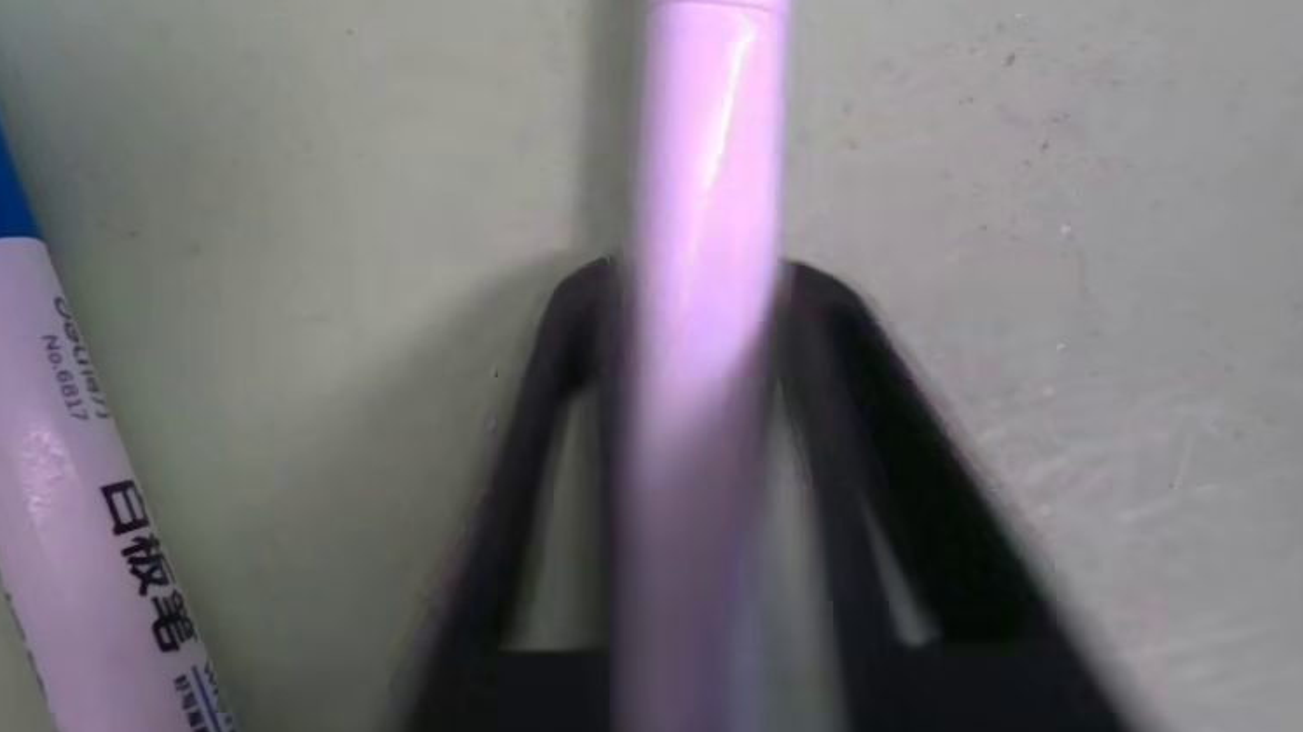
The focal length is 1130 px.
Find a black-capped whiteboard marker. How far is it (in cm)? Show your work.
Pixel: (708, 231)
Opposite edges: (627, 272), (777, 278)
Span in the image = √((777 - 627)² + (278 - 272)²) = 150 px
Real span ≈ 1.6 cm
Depth = focal length × real span / span in the image = 1130 × 1.6 / 150 = 12.1 cm
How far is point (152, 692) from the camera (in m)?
0.118
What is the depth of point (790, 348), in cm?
11.4
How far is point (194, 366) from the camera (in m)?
0.134
